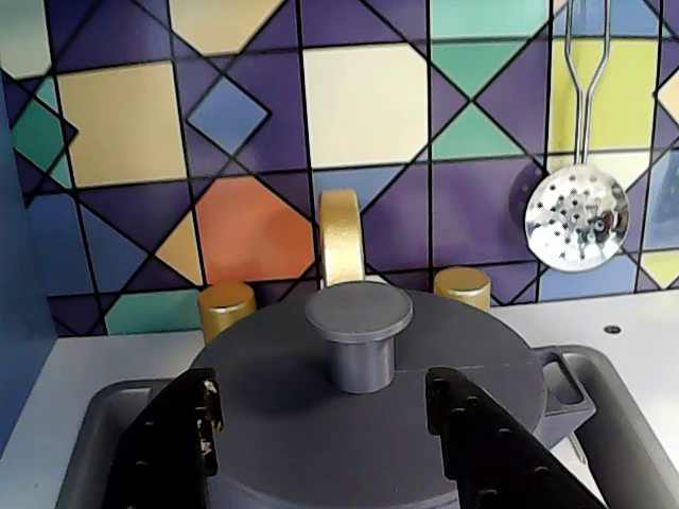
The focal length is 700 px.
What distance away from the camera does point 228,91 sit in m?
0.321

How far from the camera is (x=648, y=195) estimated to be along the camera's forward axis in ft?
1.153

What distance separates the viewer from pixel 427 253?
0.358 metres

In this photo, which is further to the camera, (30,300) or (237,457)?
(30,300)

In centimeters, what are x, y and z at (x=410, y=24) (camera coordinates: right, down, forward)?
(2.1, -10.3, 31.3)

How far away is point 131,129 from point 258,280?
9.9cm

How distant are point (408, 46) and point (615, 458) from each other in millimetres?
202

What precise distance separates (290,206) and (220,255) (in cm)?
4.5

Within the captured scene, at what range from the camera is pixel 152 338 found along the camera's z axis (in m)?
0.370

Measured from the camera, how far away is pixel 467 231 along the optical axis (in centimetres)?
35.4

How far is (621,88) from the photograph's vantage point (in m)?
0.328

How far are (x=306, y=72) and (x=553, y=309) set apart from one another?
17.7cm

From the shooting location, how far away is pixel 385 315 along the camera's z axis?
17.8cm

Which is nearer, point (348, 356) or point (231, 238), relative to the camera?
point (348, 356)

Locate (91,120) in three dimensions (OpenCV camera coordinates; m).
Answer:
(-0.130, -0.062, 0.325)

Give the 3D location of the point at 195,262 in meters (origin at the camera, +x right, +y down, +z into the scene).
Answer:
(-0.086, 0.006, 0.356)

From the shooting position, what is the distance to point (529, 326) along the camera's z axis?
352mm

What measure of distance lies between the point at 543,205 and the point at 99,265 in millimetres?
228

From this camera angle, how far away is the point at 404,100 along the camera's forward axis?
326 millimetres

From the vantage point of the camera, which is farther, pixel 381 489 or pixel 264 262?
pixel 264 262

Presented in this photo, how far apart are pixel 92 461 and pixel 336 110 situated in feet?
0.625
